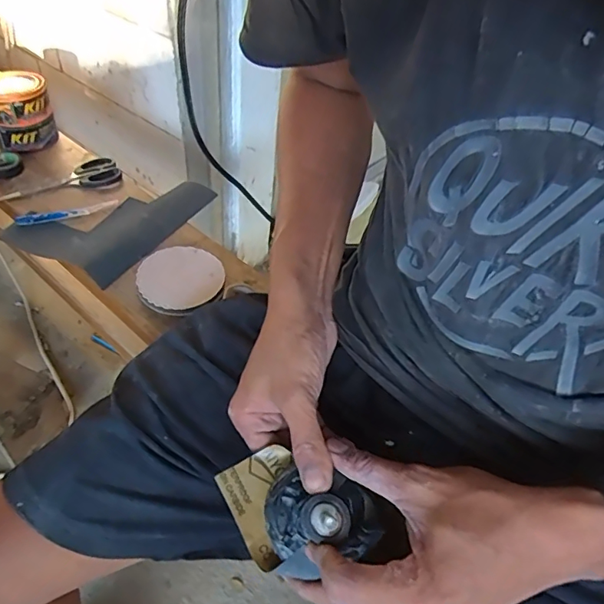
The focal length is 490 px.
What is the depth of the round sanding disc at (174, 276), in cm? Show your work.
Edge pixels: (135, 280), (225, 279)
Real size ~ 12.4 cm
Apparent size = sqrt((225 - 135)**2 + (280 - 279)**2) = 90 px
Depth = focal length * real size / apparent size = 490 * 12.4 / 90 = 67.5 cm
